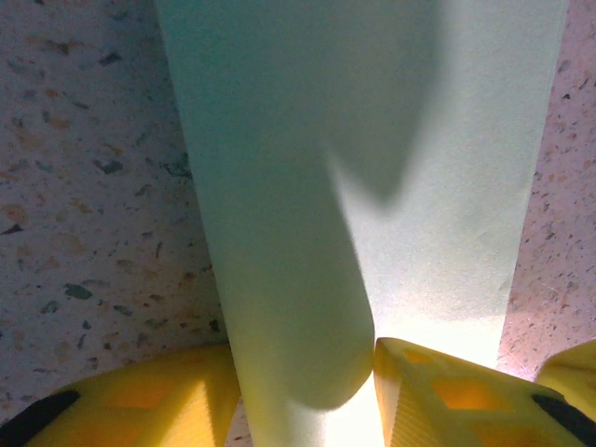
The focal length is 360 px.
The spot at pixel (496, 123) has a depth from the camera of 8.7cm.
The scene depth at the spot at pixel (345, 424) is 10.5cm.
Relative to the camera, the spot at pixel (287, 378) sits at a depth of 9.1cm.
The z-distance from the camera to the spot at pixel (308, 237) is 7.9cm.
